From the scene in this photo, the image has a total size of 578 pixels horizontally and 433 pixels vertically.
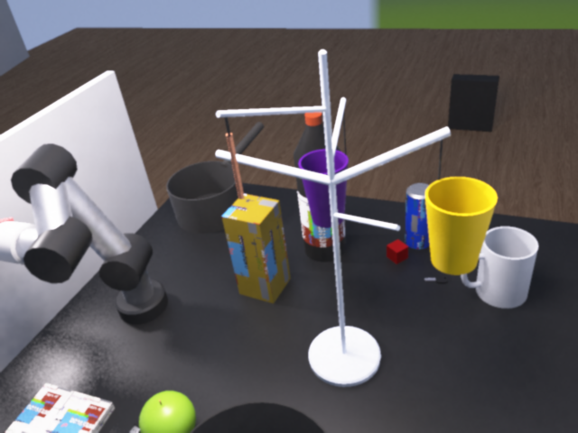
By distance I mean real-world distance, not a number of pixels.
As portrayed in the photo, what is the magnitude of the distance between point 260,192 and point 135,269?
0.471 metres

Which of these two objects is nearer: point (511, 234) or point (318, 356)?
point (318, 356)

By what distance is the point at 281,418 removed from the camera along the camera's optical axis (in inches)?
29.88

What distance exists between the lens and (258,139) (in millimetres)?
3367

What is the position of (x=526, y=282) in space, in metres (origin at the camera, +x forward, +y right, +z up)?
(0.889, 0.406, -0.114)

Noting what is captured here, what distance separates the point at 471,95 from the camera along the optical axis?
3021 millimetres

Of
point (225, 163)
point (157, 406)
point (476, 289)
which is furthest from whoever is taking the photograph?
point (225, 163)

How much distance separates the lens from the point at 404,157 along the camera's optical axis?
2985 millimetres

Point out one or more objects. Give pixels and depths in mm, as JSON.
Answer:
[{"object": "mug", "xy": [505, 272], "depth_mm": 871}, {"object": "cup", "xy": [458, 230], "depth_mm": 634}]

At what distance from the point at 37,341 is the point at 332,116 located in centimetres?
280.8

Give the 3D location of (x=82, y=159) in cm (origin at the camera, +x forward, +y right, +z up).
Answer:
(125.2, -49.8, 13.8)

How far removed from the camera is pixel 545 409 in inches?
29.72

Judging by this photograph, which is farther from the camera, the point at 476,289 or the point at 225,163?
the point at 225,163

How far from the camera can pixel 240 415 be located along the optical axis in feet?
2.511

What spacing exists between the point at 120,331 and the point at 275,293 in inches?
11.78

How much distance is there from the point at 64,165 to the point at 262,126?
605 mm

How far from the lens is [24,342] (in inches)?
45.80

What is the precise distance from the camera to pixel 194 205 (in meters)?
1.146
